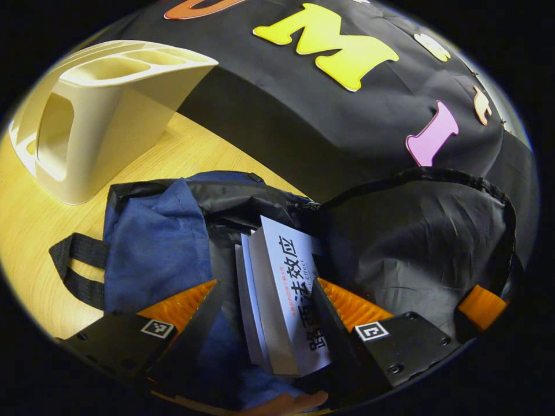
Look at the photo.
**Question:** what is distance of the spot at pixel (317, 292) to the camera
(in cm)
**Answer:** Approx. 12.5 cm.

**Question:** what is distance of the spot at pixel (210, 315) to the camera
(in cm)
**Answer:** Approx. 10.1 cm.

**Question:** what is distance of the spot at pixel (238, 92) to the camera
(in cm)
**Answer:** Approx. 34.2 cm.

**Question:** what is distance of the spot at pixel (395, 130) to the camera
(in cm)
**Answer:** Approx. 40.8 cm.

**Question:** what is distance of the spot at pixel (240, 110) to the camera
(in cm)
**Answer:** Approx. 37.7 cm.

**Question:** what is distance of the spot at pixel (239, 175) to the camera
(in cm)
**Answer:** Approx. 33.4 cm.

